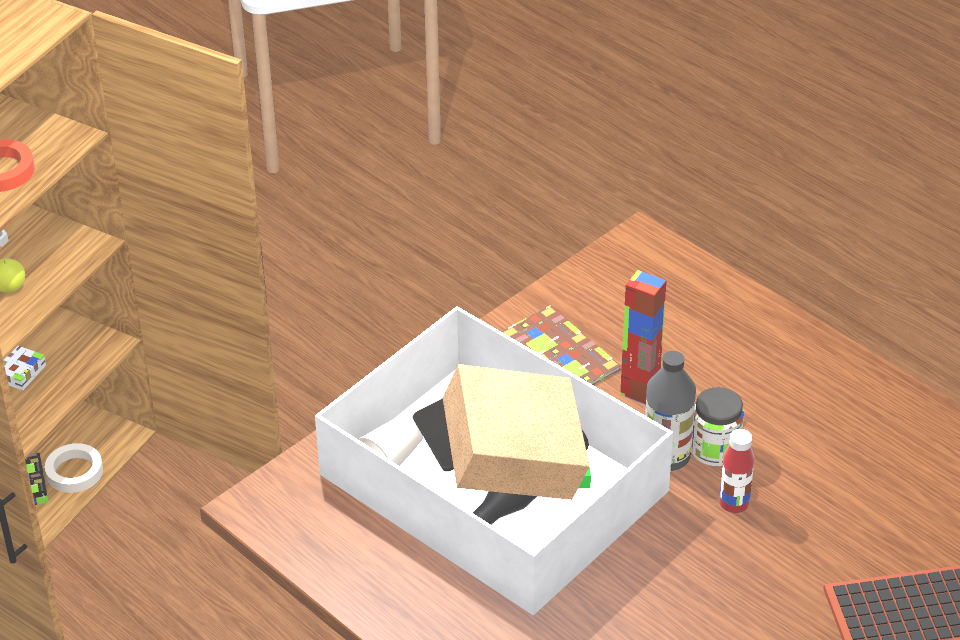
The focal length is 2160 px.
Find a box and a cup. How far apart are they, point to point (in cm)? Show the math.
Box: at (515, 432), depth ≈ 292.6 cm
Cup: at (395, 439), depth ≈ 306.4 cm
Difference in the image plane ≈ 16.9 cm
Depth difference = 306.4 - 292.6 = 13.8 cm
Total distance = √(difference in the image plane² + depth difference²) = √(16.9² + 13.8²) = 21.8 cm
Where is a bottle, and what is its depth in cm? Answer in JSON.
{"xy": [737, 472], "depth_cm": 298.5}
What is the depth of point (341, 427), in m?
3.08
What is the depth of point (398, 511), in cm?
300.5
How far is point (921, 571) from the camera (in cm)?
294.0
